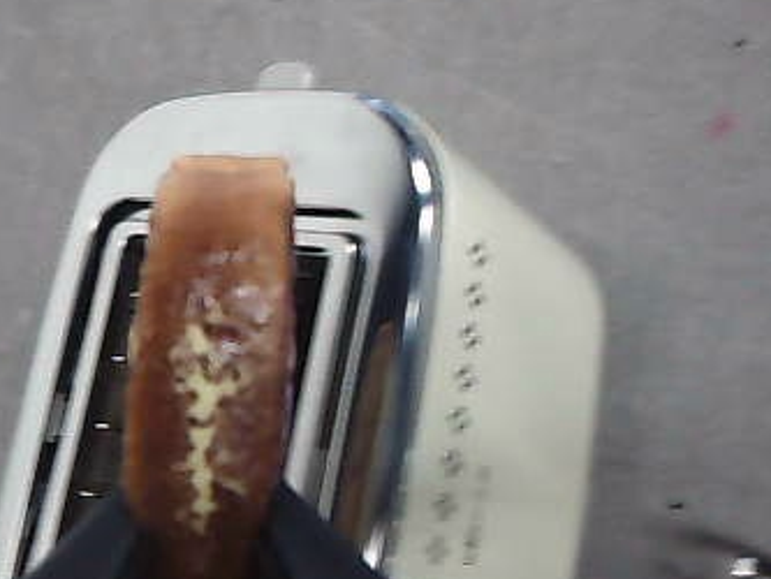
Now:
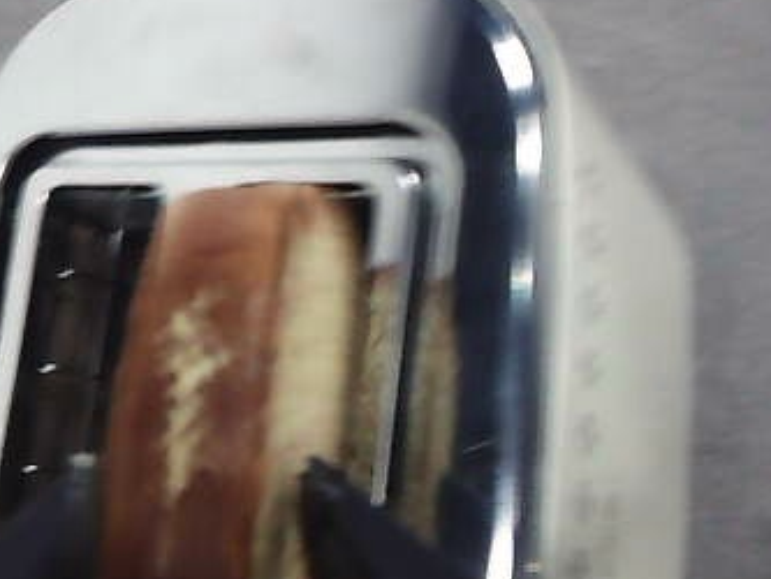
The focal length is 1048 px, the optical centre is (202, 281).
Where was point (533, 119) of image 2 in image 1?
[430, 212]
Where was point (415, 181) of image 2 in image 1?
[355, 248]
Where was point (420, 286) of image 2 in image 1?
[350, 316]
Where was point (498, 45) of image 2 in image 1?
[415, 164]
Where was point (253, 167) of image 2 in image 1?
hidden
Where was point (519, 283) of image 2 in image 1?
[410, 317]
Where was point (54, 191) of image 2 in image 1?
[131, 237]
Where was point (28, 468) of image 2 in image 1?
[99, 425]
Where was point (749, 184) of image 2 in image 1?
[662, 261]
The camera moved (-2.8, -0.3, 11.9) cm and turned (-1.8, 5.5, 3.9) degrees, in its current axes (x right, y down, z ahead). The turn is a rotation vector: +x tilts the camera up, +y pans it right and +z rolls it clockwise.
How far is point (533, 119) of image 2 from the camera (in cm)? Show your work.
Match in image 1: (430, 212)
Lens distortion: small
Without the rotation = (430, 212) rotated by (1.8, -5.5, -3.9) degrees = (321, 168)
Disparity in x = 321 - 533 = -212 px
Pixels from centre = 321 - 202 = 119 px
Depth = (focal length * move right - pixels from centre * move ahead) / disparity = (1048 * (-2.8) - 119 * 11.9) / (-212) = (-2934.4 - 1416.1) / (-212) = -4350.5 / (-212) = 20.5 cm
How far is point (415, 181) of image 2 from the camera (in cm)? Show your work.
Match in image 1: (355, 248)
Lens distortion: small
Without the rotation = (355, 248) rotated by (1.8, -5.5, -3.9) degrees = (250, 209)
Disparity in x = 250 - 415 = -165 px
Pixels from centre = 250 - 202 = 48 px
Depth = (focal length * move right - pixels from centre * move ahead) / disparity = (1048 * (-2.8) - 48 * 11.9) / (-165) = (-2934.4 - 571.2) / (-165) = -3505.6 / (-165) = 21.2 cm
